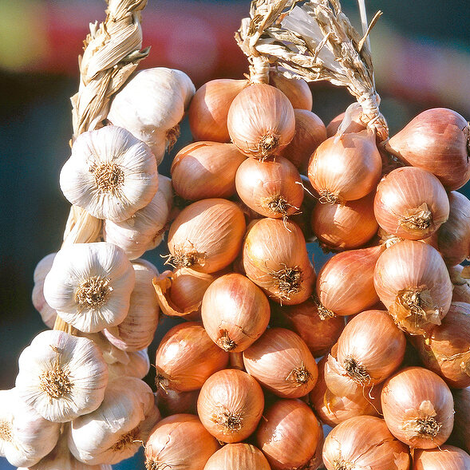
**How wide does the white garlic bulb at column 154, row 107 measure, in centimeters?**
Somewhere near 4.6cm.

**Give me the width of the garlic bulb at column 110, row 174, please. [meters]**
Around 0.056m, I'd say.

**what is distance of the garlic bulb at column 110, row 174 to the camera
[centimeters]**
Approximately 60.2cm.

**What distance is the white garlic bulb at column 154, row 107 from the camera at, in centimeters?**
Its depth is about 62.9cm.

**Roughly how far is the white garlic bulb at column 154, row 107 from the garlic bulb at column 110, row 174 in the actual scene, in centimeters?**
approx 5.6cm

